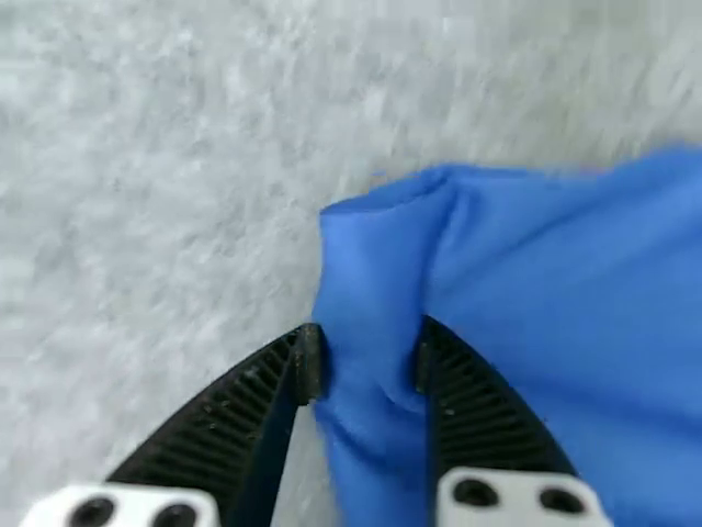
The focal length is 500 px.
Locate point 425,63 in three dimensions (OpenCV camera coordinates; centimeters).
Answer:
(2.5, -5.6, 14.4)

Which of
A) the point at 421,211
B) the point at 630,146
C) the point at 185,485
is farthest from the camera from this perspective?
the point at 630,146

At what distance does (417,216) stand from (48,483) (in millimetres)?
130

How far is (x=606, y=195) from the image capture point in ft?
0.45

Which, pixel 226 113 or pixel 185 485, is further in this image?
pixel 226 113

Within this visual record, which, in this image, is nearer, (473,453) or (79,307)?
(473,453)

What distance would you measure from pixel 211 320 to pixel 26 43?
88 mm

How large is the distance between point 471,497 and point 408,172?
94mm

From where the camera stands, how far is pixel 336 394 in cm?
13.9

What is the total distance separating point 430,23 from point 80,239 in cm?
11.6

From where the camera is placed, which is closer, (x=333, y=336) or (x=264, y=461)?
(x=264, y=461)

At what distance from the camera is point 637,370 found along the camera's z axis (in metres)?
0.14

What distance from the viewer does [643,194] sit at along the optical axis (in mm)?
136

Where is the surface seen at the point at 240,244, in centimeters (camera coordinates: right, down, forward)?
(-2.8, -0.4, 14.3)

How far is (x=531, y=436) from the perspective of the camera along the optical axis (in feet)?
0.29

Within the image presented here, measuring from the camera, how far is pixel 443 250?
0.14m

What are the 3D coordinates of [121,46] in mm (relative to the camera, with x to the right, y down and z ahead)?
(-59, -57, 135)

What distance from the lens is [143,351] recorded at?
5.65 inches

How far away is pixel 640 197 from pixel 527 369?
5.6cm

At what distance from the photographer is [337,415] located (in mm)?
140

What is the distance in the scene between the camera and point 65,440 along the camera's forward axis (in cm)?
14.4

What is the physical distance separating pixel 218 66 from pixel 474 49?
0.07 meters

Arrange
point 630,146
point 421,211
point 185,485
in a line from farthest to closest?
1. point 630,146
2. point 421,211
3. point 185,485
